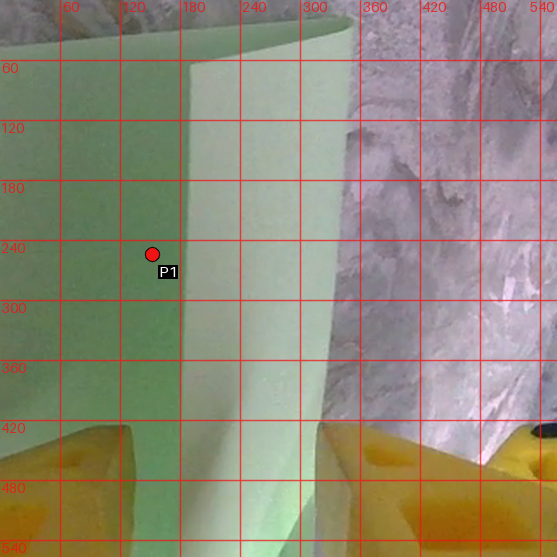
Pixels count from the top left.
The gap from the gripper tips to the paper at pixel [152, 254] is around 0.030 m.
